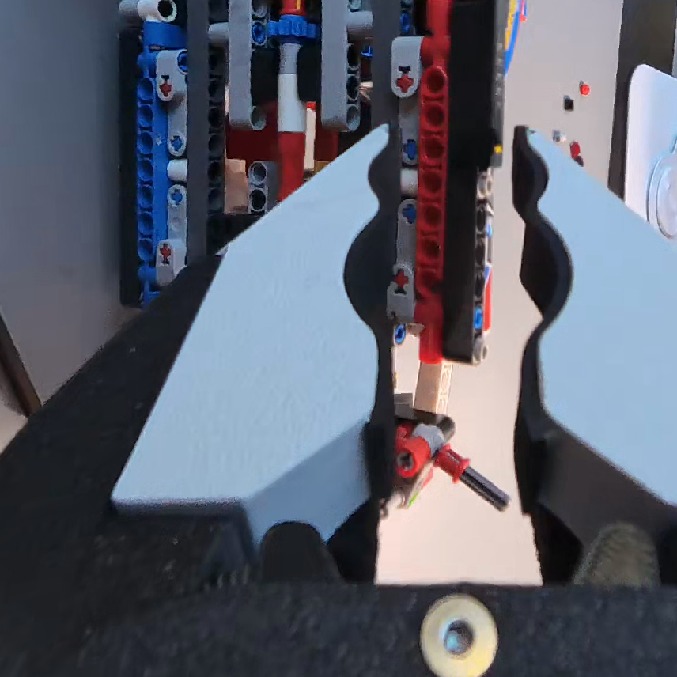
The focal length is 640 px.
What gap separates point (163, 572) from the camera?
0.222 ft

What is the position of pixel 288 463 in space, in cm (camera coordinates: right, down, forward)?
(-0.4, 1.2, 7.3)

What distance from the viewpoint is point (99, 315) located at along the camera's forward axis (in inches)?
8.81

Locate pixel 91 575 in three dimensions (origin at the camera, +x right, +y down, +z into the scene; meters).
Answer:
(-0.020, 0.019, 0.069)

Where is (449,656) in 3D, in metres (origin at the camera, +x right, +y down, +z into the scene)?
(0.010, 0.025, 0.058)

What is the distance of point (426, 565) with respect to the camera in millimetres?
367

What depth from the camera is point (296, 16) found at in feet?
0.527

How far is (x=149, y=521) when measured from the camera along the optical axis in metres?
0.072

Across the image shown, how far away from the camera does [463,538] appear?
0.387 metres

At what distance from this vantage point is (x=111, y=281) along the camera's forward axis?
0.224 metres

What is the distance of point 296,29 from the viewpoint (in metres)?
0.160

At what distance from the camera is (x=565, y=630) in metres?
0.054
